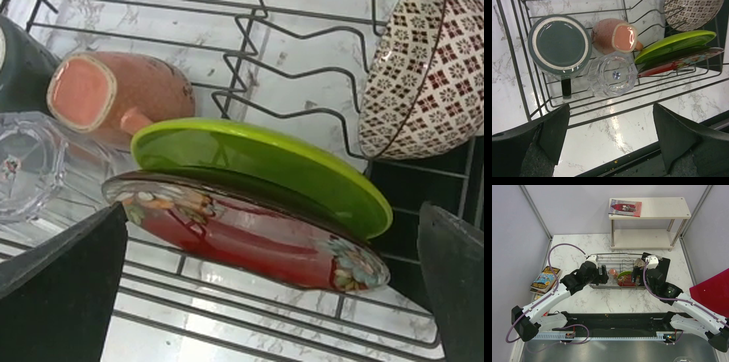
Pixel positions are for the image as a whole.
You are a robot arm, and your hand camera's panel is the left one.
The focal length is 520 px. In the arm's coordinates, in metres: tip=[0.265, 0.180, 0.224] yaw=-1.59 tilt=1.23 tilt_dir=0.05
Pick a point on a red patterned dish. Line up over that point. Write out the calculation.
Red patterned dish: at (240, 232)
Going straight down, the gripper lands at: (329, 280)
Gap right in the picture ≈ -0.049 m
Gap up in the picture ≈ 0.027 m
Picture right, in the arm's axes = (cos(yaw), sin(yaw)) = (cos(-1.59), sin(-1.59)) = (-0.019, -1.000)
Picture up, in the arm's axes = (-sin(yaw), cos(yaw)) = (1.000, -0.019)
Move = gap right × picture right + gap up × picture up = -0.049 × (-0.019, -1.000) + 0.027 × (1.000, -0.019) = (0.028, 0.048) m
Target = tip + move = (0.265, 0.180) + (0.028, 0.048) = (0.293, 0.228) m
Length of the move = √(0.028² + 0.048²) = 0.056 m
Already lined up (within 0.02 m)? 0.056 ≥ 0.02, so no
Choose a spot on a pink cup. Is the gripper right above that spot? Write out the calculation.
Pink cup: at (102, 91)
Going straight down, the gripper lands at: (329, 280)
Gap right in the picture ≈ -0.118 m
Gap up in the picture ≈ 0.101 m
Picture right, in the arm's axes = (cos(yaw), sin(yaw)) = (cos(-1.59), sin(-1.59)) = (-0.019, -1.000)
Picture up, in the arm's axes = (-sin(yaw), cos(yaw)) = (1.000, -0.019)
Move = gap right × picture right + gap up × picture up = -0.118 × (-0.019, -1.000) + 0.101 × (1.000, -0.019) = (0.103, 0.116) m
Target = tip + move = (0.265, 0.180) + (0.103, 0.116) = (0.368, 0.296) m
Length of the move = √(0.103² + 0.116²) = 0.155 m
Lined up (within 0.02 m)? 0.155 ≥ 0.02, so no
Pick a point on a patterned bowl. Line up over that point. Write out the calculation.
Patterned bowl: at (438, 67)
Going straight down, the gripper lands at: (329, 280)
Gap right in the picture ≈ 0.064 m
Gap up in the picture ≈ 0.088 m
Picture right, in the arm's axes = (cos(yaw), sin(yaw)) = (cos(-1.59), sin(-1.59)) = (-0.019, -1.000)
Picture up, in the arm's axes = (-sin(yaw), cos(yaw)) = (1.000, -0.019)
Move = gap right × picture right + gap up × picture up = 0.064 × (-0.019, -1.000) + 0.088 × (1.000, -0.019) = (0.087, -0.066) m
Target = tip + move = (0.265, 0.180) + (0.087, -0.066) = (0.352, 0.114) m
Length of the move = √(0.087² + (-0.066)²) = 0.109 m
Already lined up (within 0.02 m)? 0.109 ≥ 0.02, so no
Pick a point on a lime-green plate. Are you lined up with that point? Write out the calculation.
Lime-green plate: at (266, 170)
Going straight down, the gripper lands at: (329, 280)
Gap right in the picture ≈ -0.019 m
Gap up in the picture ≈ 0.042 m
Picture right, in the arm's axes = (cos(yaw), sin(yaw)) = (cos(-1.59), sin(-1.59)) = (-0.019, -1.000)
Picture up, in the arm's axes = (-sin(yaw), cos(yaw)) = (1.000, -0.019)
Move = gap right × picture right + gap up × picture up = -0.019 × (-0.019, -1.000) + 0.042 × (1.000, -0.019) = (0.042, 0.018) m
Target = tip + move = (0.265, 0.180) + (0.042, 0.018) = (0.307, 0.198) m
Length of the move = √(0.042² + 0.018²) = 0.046 m
Lined up (within 0.02 m)? 0.046 ≥ 0.02, so no
